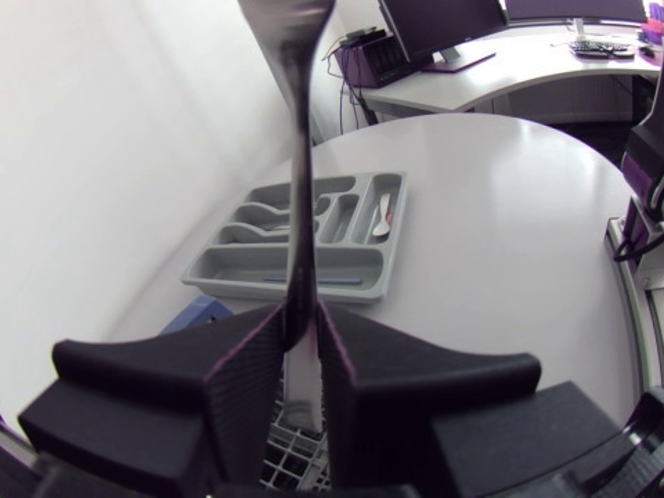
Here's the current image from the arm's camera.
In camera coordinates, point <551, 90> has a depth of one hundred fifty-three centimetres.
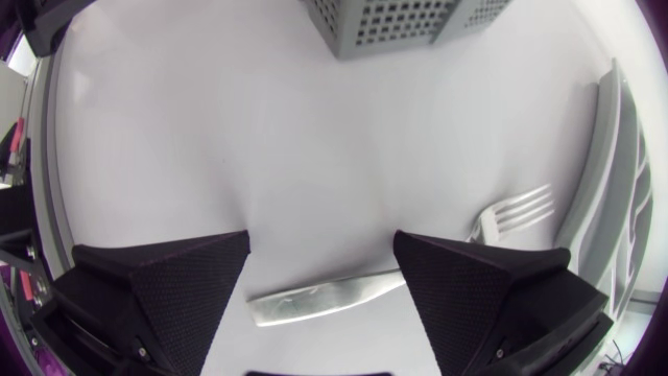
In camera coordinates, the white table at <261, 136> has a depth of twelve centimetres.
